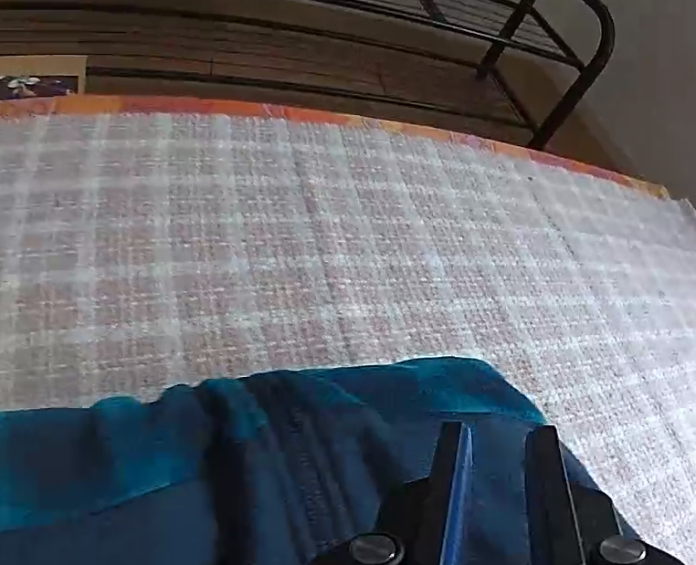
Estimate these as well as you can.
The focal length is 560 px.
**distance the spot at pixel (x=363, y=136) and the spot at pixel (x=299, y=223)
Answer in millimeters. Answer in a sentence.**
Measured in 3D, the distance from the spot at pixel (x=363, y=136) to the spot at pixel (x=299, y=223) is 136 millimeters.

**How far does the spot at pixel (x=470, y=323) lie from the point of view of this shot, in millimeters? Answer in a sentence.**
The spot at pixel (x=470, y=323) lies at roughly 400 millimeters from the camera.

**Please report how much more distance separates the camera from the spot at pixel (x=363, y=136) than from the spot at pixel (x=84, y=395). Answer in millimeters. Answer in a sentence.**
The spot at pixel (x=363, y=136) is more remote from the camera than the spot at pixel (x=84, y=395) by 218 millimeters.

**Work out how far the spot at pixel (x=667, y=338) is from the camera's viewpoint. Answer in millimeters. Answer in a sentence.**
The distance from the camera to the spot at pixel (x=667, y=338) comes out to 482 millimeters.

**What's the spatial distance between the spot at pixel (x=130, y=143) and the spot at pixel (x=470, y=323), in millimeters? Answer in a sentence.**
The spot at pixel (x=130, y=143) and the spot at pixel (x=470, y=323) are 287 millimeters apart.

**Check whether the distance from the camera to the spot at pixel (x=448, y=255) is below 200 millimeters. (Y/N)**
N

**Say how far the spot at pixel (x=84, y=395) is from the spot at pixel (x=448, y=255). Answer in millimeters. Answer in a sentence.**
The estimated distance from the spot at pixel (x=448, y=255) to the spot at pixel (x=84, y=395) is 284 millimeters.

**how far away is the spot at pixel (x=130, y=143) from the camera in this shot
Answer in millimeters. Answer in a sentence.**
The depth of the spot at pixel (x=130, y=143) is 394 millimeters.

